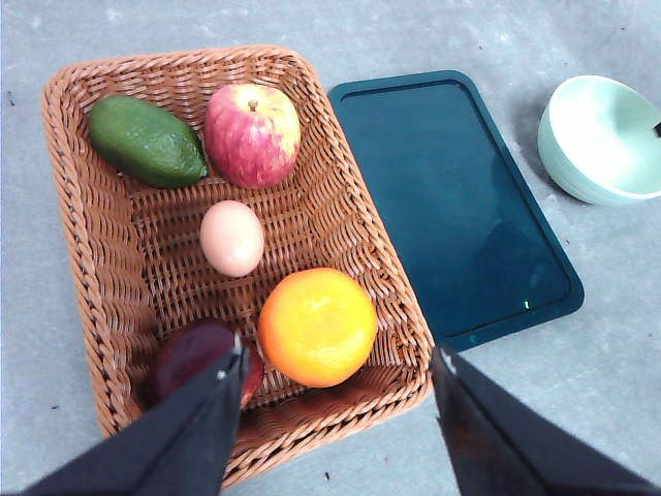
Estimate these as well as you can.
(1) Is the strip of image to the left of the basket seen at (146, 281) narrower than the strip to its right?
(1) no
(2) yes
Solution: 2
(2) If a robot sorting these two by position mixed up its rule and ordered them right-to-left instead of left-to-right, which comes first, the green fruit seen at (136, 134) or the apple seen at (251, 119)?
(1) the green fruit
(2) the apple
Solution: 2
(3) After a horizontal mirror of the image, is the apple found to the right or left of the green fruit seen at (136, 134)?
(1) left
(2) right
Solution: 1
